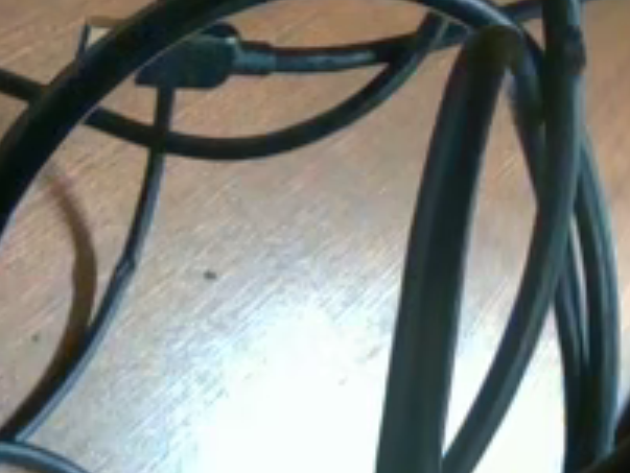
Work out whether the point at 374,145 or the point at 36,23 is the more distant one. point at 374,145
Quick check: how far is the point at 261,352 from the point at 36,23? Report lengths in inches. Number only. 5.5
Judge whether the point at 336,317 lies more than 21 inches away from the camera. No.
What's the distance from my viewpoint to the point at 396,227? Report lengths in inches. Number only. 17.0
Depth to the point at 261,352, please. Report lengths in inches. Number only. 14.8
